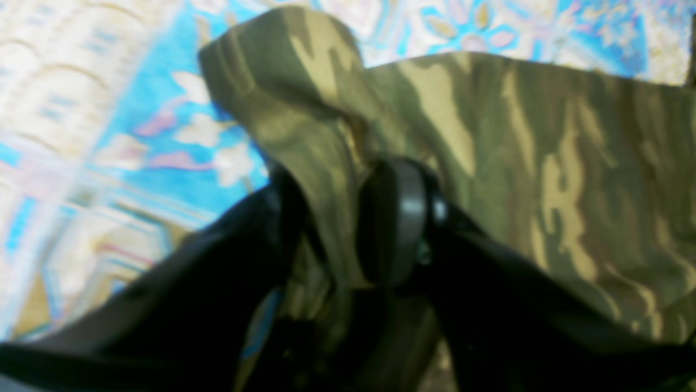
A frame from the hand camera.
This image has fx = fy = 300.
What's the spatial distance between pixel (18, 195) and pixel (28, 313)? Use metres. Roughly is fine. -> 0.03
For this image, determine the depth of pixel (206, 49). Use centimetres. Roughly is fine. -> 11
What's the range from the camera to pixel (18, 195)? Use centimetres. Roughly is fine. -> 9
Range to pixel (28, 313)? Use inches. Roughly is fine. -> 3
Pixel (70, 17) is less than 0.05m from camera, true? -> no
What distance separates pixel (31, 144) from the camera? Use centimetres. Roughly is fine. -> 9
